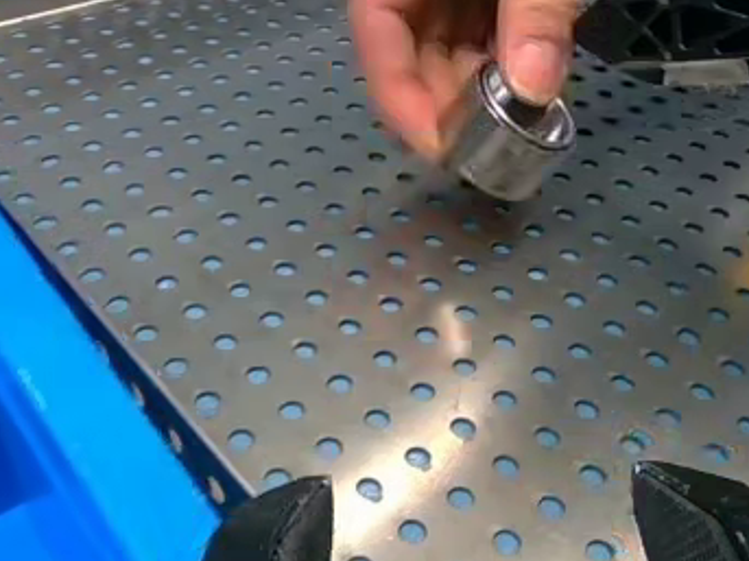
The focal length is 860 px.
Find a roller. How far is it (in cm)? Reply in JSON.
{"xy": [505, 129], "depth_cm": 24.7}
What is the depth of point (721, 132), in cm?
34.9
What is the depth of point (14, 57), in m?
0.336
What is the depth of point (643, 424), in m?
0.235
